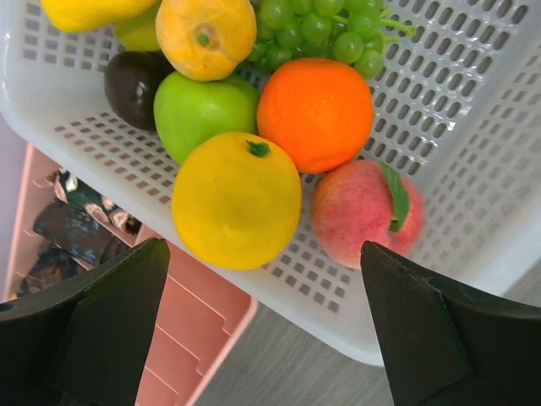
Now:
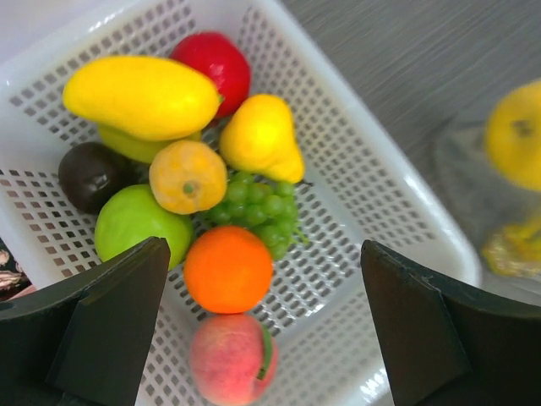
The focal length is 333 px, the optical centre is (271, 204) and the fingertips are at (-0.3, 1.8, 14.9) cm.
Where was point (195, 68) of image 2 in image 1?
out of view
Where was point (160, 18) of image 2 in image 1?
out of view
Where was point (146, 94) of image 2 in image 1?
out of view
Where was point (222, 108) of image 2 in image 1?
out of view
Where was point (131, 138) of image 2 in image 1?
[132, 22]
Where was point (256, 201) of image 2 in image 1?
[307, 10]
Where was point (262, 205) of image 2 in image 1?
[316, 10]
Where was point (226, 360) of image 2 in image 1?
[342, 214]
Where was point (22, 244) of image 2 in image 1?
[115, 190]
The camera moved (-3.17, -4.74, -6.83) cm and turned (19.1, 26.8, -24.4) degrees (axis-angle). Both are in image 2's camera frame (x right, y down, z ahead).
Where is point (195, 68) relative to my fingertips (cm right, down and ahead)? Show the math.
Match in image 1: out of view, so can't triangulate
Depth by eye ≈ 27.5 cm
Right of the camera ≈ -6.3 cm
Down from the camera ≈ -11.4 cm
Offset = (right, down, depth) - fingertips = (-6.3, -11.4, 27.5) - (-0.3, 1.8, 14.9) = (-6.0, -13.2, 12.6) cm
Would the fingertips close on that exact spot? no
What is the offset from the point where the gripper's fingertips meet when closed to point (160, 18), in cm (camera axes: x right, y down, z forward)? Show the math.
Match in image 1: out of view, so can't triangulate
Depth by eye ≈ 27.0 cm
Right of the camera ≈ -9.1 cm
Down from the camera ≈ -15.3 cm
Offset = (right, down, depth) - fingertips = (-9.1, -15.3, 27.0) - (-0.3, 1.8, 14.9) = (-8.8, -17.1, 12.1) cm
Would the fingertips close on that exact spot? no
